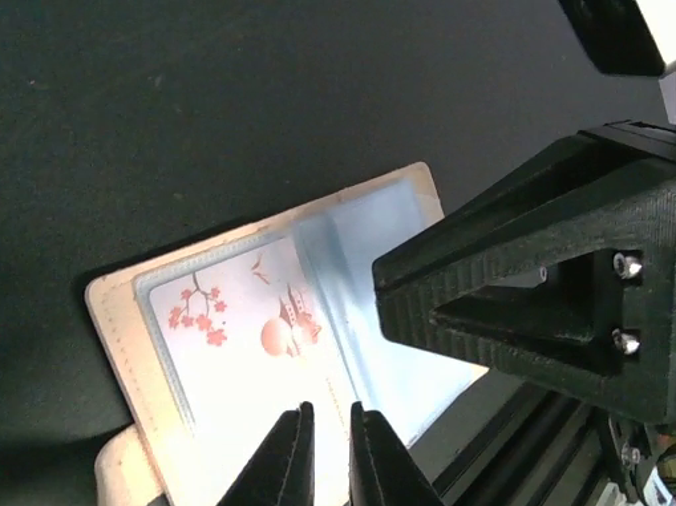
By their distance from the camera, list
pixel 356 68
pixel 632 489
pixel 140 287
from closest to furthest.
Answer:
pixel 140 287 → pixel 356 68 → pixel 632 489

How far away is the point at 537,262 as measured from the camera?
12.9cm

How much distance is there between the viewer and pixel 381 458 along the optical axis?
2.78 inches

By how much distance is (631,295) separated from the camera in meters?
0.127

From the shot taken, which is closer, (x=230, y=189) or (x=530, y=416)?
(x=230, y=189)

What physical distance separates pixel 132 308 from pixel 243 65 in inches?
3.77

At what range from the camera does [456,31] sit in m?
0.286

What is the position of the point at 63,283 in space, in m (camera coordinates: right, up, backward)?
(-0.073, -0.008, -0.136)

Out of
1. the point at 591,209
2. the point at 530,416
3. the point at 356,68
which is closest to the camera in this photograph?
the point at 591,209

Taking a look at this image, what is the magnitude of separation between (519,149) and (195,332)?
0.238 metres

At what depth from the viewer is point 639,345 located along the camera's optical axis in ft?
0.426

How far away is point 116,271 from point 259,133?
0.072 m

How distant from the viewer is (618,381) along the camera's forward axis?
0.134 m

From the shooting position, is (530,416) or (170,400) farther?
(530,416)

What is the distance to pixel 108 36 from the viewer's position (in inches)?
6.06

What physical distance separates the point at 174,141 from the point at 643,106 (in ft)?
1.591

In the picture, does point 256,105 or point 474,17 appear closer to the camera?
point 256,105

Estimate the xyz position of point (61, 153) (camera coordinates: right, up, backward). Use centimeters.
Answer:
(-7.6, 2.7, -14.0)

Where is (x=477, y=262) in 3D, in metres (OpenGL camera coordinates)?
(0.036, -0.002, -0.134)

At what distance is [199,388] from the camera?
0.153 m

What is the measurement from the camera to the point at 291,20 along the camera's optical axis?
205 millimetres

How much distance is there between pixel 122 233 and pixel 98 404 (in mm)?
48

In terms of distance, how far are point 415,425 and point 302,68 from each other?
151mm
